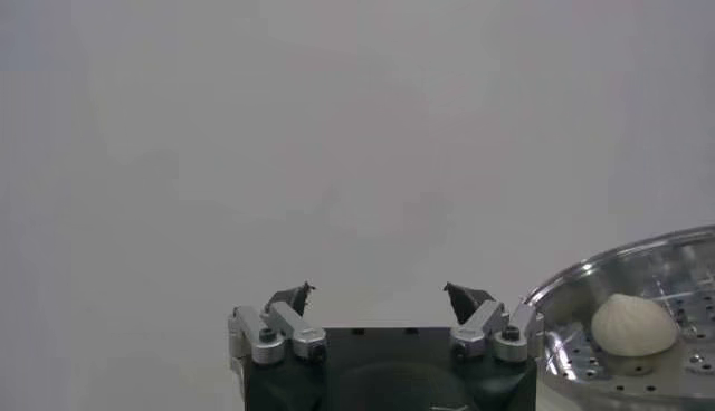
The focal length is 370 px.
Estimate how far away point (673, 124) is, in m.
0.600
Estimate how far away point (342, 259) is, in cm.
56.1
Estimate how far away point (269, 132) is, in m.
0.548
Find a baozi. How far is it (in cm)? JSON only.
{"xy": [632, 323], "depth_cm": 38.2}
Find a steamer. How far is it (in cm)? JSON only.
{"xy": [626, 256], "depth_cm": 44.4}
